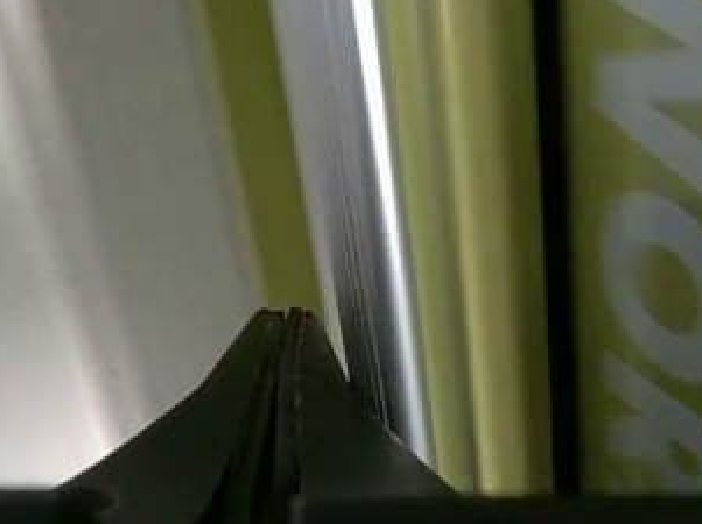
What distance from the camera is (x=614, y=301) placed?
0.088 metres

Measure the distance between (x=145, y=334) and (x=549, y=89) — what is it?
17.4cm

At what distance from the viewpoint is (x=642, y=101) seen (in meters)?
0.075

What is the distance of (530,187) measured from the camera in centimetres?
9.4

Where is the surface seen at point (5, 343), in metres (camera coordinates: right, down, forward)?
(-0.086, 0.020, 0.225)

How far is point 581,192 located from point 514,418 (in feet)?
0.106

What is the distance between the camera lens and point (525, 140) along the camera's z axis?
9.2 centimetres

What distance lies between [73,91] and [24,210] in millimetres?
31

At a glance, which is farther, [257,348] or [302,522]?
[257,348]

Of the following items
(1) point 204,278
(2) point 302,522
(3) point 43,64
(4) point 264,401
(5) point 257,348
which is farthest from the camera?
(1) point 204,278

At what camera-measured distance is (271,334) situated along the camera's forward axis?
0.428ft

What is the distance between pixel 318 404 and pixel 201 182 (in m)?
0.139

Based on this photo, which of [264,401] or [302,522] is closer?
[302,522]

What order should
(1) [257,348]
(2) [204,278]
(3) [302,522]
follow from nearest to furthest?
(3) [302,522]
(1) [257,348]
(2) [204,278]

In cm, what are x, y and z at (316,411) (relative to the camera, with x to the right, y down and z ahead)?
(-0.4, 1.6, 10.0)

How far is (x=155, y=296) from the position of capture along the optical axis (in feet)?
0.781

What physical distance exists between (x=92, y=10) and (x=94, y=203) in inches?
1.83

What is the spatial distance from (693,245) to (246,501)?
0.138 feet

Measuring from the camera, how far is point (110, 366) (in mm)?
240

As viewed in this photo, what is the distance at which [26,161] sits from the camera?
0.210 m

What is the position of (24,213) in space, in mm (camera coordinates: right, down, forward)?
(-78, -12, 214)

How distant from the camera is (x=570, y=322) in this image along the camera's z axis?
0.320 ft

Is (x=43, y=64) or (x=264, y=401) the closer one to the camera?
(x=264, y=401)
